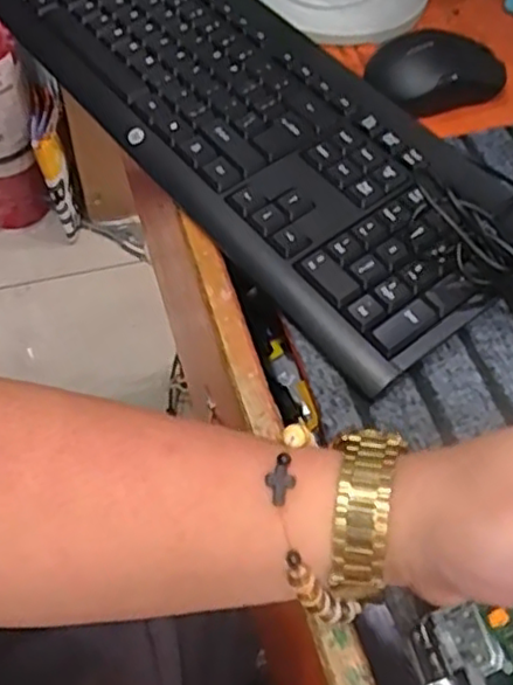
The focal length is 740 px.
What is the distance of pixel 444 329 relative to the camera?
0.377 meters

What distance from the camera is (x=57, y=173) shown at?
4.182 feet

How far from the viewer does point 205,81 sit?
1.551 ft

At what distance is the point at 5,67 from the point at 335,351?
3.251 feet

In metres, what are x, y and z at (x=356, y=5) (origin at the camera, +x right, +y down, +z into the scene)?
(0.073, -0.245, 0.526)

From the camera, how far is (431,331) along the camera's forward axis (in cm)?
37.5

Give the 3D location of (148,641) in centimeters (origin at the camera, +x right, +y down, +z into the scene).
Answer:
(-7.2, 20.1, 50.9)

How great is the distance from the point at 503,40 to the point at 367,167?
197 millimetres

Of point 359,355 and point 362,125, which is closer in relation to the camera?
point 359,355

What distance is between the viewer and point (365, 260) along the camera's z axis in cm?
39.7

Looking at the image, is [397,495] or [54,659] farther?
[54,659]

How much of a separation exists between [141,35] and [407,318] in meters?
0.277

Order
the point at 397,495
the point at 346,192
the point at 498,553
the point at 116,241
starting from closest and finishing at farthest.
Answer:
the point at 498,553 → the point at 397,495 → the point at 346,192 → the point at 116,241

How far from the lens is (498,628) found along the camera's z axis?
0.286 metres

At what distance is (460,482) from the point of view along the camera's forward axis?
268mm

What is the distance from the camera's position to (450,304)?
38.2cm

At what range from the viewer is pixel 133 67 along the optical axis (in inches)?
19.02

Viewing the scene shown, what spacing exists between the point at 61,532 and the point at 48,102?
114.5 cm

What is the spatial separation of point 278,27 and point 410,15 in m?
0.111

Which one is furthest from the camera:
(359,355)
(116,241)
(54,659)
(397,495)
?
(116,241)

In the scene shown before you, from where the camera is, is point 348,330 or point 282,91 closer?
point 348,330

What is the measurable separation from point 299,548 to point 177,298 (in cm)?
24.3

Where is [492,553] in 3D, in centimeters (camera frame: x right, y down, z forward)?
(8.0, 7.1, 24.9)
